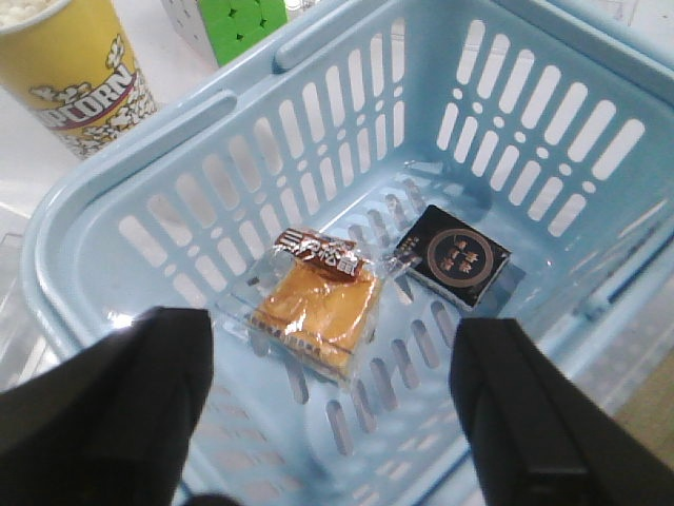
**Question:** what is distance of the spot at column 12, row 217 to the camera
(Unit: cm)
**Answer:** Around 46.7 centimeters.

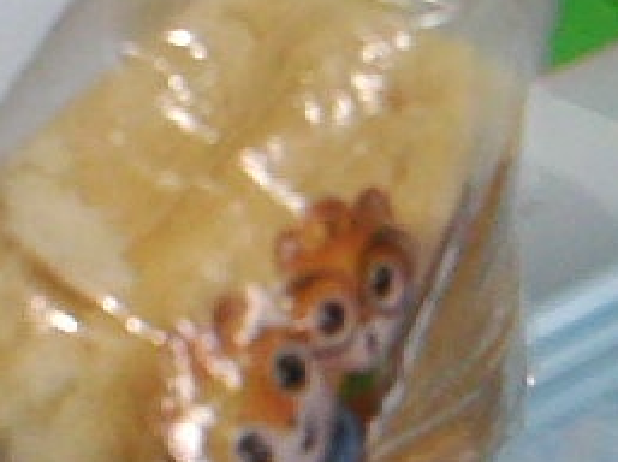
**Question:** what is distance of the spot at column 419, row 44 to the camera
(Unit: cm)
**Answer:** Around 12.1 centimeters.

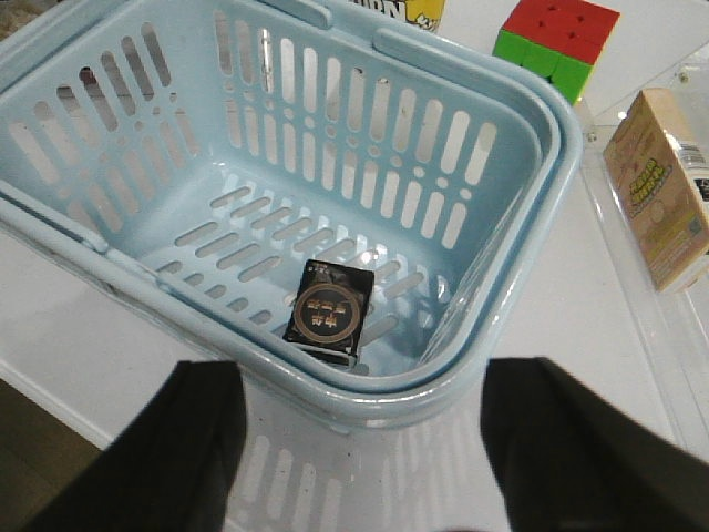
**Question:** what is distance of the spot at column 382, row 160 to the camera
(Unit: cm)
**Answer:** Around 41.0 centimeters.

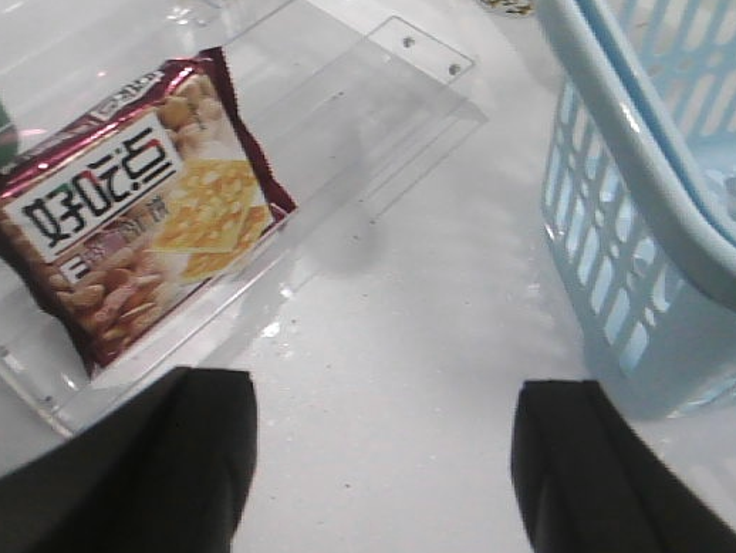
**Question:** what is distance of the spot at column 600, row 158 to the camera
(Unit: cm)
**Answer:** Around 31.8 centimeters.

